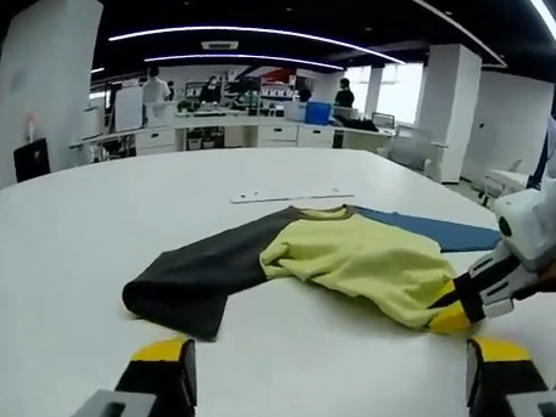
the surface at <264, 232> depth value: 16 inches
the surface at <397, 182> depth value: 30 inches
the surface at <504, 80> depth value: 123 inches
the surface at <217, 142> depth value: 187 inches
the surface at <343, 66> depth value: 248 inches
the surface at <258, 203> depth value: 21 inches
